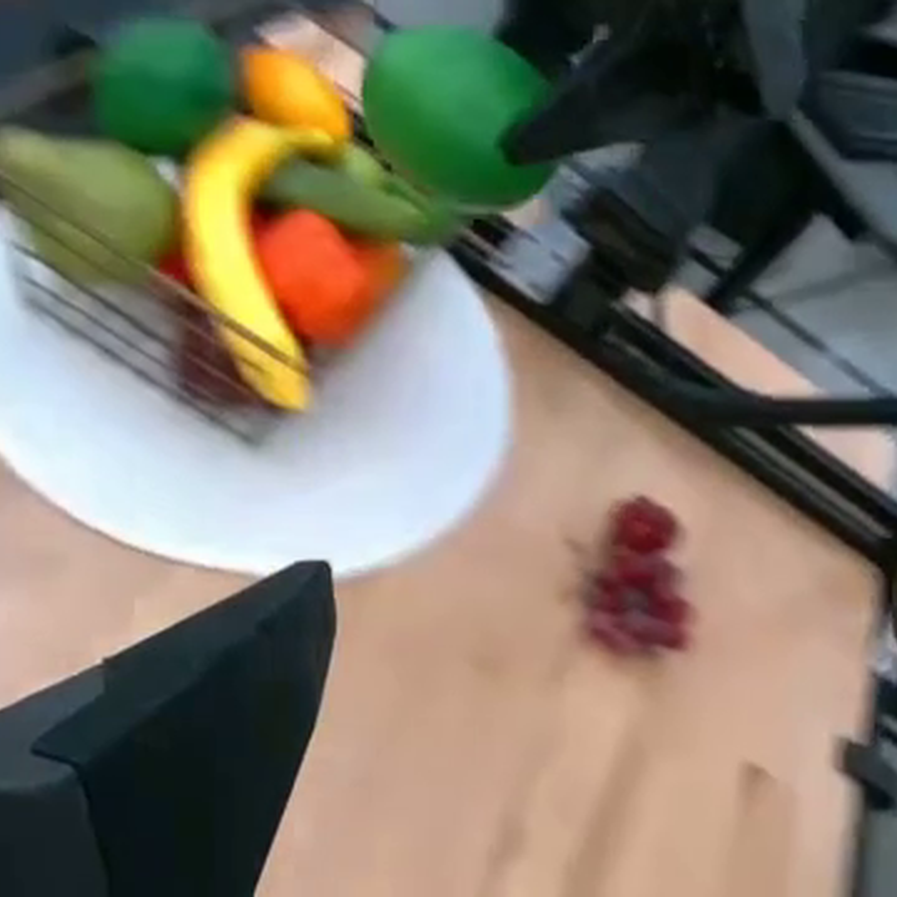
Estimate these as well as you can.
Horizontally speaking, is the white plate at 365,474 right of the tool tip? no
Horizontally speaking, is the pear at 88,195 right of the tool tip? no
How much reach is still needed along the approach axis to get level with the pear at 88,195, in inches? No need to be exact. 13 inches
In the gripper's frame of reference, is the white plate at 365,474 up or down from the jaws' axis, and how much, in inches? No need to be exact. 5 inches down
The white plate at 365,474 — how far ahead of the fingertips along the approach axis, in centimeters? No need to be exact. 40 centimeters
